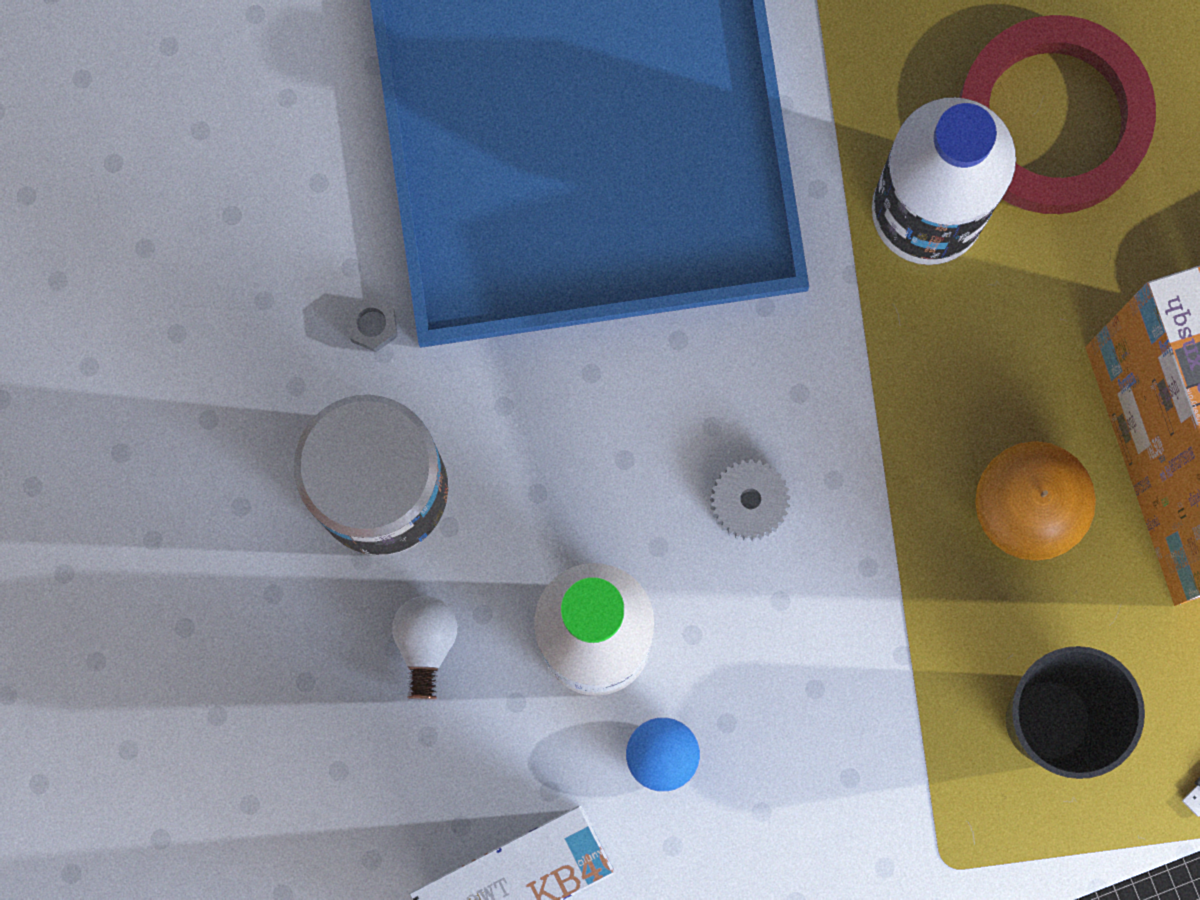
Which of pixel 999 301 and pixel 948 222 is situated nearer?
pixel 948 222

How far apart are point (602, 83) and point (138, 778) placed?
45.9 centimetres

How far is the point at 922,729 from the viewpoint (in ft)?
5.49

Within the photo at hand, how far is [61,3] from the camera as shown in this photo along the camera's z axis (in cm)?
172.6

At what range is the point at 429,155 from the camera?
1.71m

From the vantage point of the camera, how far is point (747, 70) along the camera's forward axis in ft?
5.63

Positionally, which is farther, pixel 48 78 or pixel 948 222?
pixel 48 78

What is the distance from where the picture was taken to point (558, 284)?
1.70 metres

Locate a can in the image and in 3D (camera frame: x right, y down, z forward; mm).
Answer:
(371, 474), at (-117, 13, 1581)

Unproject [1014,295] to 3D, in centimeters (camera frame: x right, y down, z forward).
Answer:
(22.8, -8.5, 170.1)

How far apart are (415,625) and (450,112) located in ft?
0.95

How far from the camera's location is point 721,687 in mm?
1676

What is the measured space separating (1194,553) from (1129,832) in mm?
173

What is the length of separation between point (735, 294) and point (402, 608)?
0.25 meters

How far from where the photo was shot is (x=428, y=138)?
1.71 metres

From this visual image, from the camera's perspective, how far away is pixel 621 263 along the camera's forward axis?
5.586 ft

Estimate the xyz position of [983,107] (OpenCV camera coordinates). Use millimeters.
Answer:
(196, -175, 1579)
